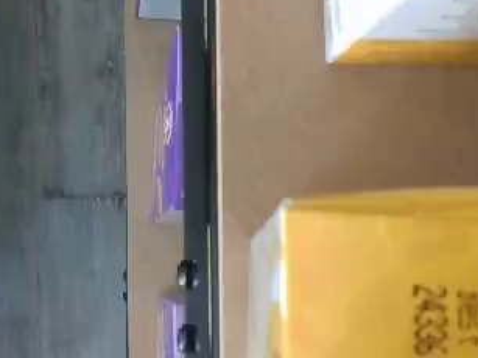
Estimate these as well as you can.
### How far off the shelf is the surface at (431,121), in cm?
0.0 centimeters

